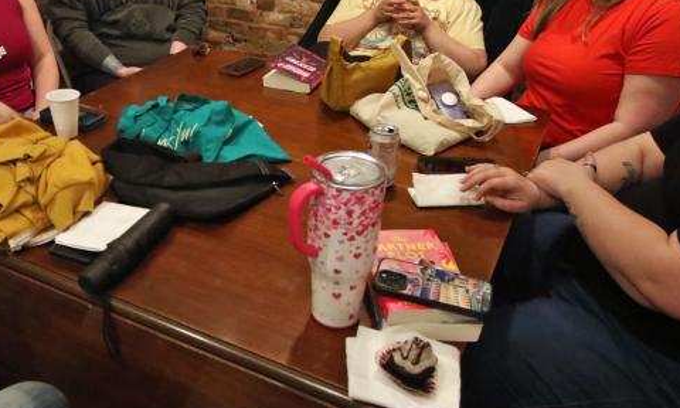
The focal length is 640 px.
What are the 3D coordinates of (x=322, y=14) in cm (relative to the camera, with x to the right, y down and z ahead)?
(-10, -90, 308)

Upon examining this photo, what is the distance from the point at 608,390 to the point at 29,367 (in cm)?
111

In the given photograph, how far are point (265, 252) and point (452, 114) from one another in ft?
2.59

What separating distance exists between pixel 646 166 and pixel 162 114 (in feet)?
3.81

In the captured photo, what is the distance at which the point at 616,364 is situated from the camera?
52.0 inches

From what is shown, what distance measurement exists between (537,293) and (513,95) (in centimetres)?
127

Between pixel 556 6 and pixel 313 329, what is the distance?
5.43 ft

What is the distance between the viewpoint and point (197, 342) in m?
0.99

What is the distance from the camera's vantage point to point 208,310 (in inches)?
40.9

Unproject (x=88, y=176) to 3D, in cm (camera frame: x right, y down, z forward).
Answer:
(-49, -5, 119)

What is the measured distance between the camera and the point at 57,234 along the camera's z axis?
114 cm

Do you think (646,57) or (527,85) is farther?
(527,85)

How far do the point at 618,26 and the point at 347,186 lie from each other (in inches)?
57.7

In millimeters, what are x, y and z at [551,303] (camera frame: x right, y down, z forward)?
(426, 207, 1462)

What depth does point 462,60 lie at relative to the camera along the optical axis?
2544mm

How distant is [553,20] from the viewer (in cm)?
226

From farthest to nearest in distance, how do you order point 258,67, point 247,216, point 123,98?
point 258,67, point 123,98, point 247,216

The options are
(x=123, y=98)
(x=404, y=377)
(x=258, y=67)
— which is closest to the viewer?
(x=404, y=377)

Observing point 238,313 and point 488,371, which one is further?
point 488,371

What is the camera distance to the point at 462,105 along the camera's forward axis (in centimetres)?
181

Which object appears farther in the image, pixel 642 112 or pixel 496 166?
pixel 642 112

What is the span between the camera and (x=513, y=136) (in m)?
1.88

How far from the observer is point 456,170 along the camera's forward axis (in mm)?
1576
